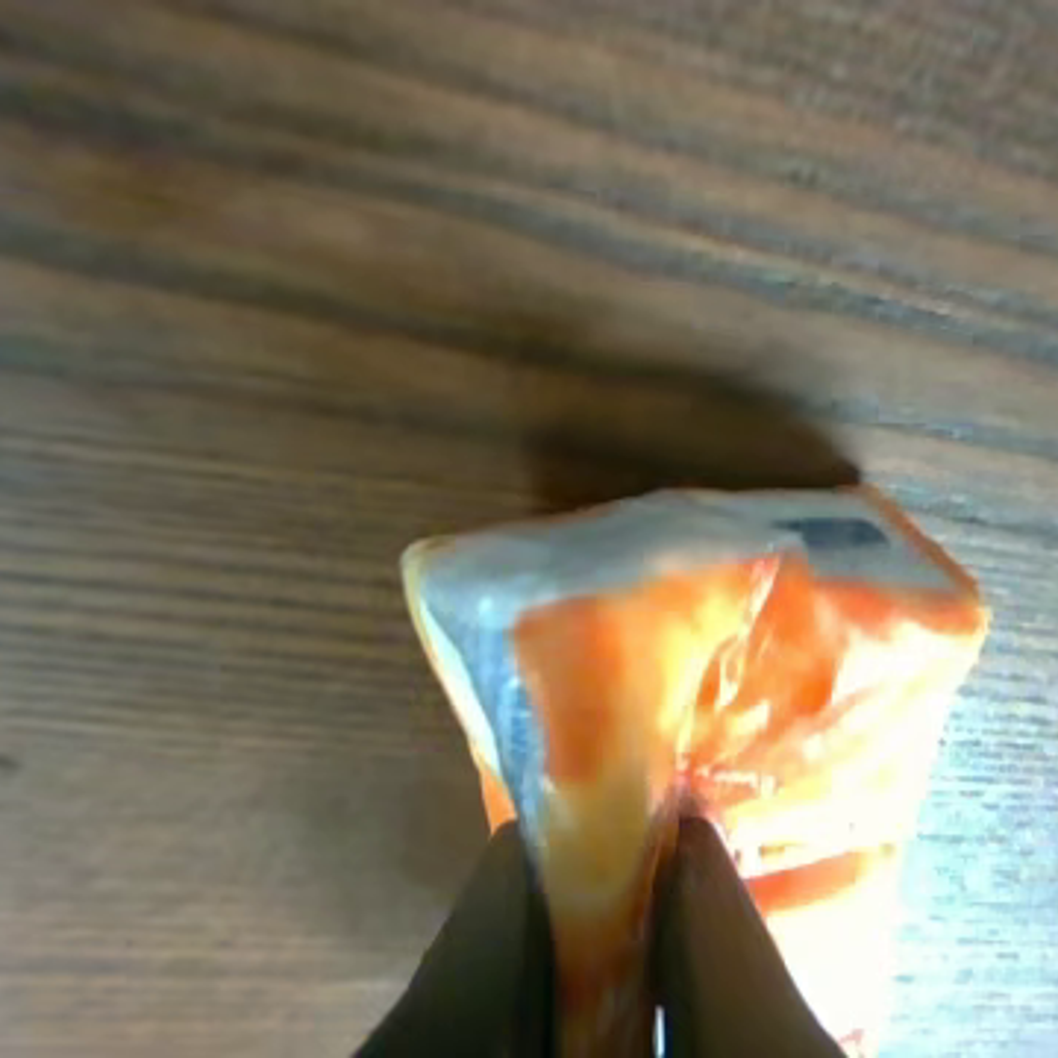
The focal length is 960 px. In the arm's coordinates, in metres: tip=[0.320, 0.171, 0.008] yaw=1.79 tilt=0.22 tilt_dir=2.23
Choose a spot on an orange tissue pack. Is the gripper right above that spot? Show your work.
Orange tissue pack: pixel (703, 648)
Going straight down, the gripper lands at: (586, 875)
Offset right in the image ≈ 0.009 m
Offset up in the image ≈ 0.027 m
Image right, in the arm's axes = (cos(yaw), sin(yaw)) = (cos(1.79), sin(1.79)) = (-0.217, 0.976)
Image up, in the arm's axes = (-sin(yaw), cos(yaw)) = (-0.976, -0.217)
Move = offset right * image right + offset up * image up = 0.009 * (-0.217, 0.976) + 0.027 * (-0.976, -0.217) = (-0.028, 0.003) m
New position = tip + move = (0.320, 0.171) + (-0.028, 0.003) = (0.292, 0.174) m
Distance to move = sqrt((-0.028)^2 + 0.003^2) = 0.028 m
Lined up (within 0.02 m)? 0.028 >= 0.02, so no
